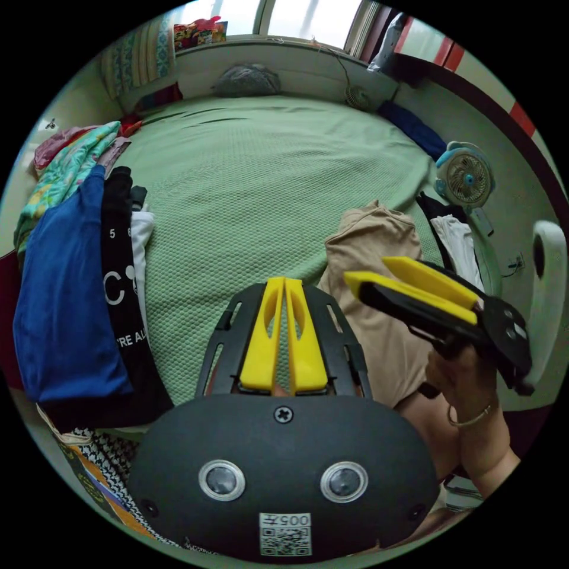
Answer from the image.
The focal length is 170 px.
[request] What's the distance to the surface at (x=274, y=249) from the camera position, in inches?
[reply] 10 in or so.
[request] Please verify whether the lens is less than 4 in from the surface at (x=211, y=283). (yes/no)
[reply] no
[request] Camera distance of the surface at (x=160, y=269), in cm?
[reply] Approximately 21 cm.
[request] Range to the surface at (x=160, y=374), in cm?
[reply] Looks like 18 cm.
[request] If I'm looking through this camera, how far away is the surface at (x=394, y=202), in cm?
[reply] It's 32 cm away.
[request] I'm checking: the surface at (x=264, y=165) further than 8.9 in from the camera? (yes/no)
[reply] yes
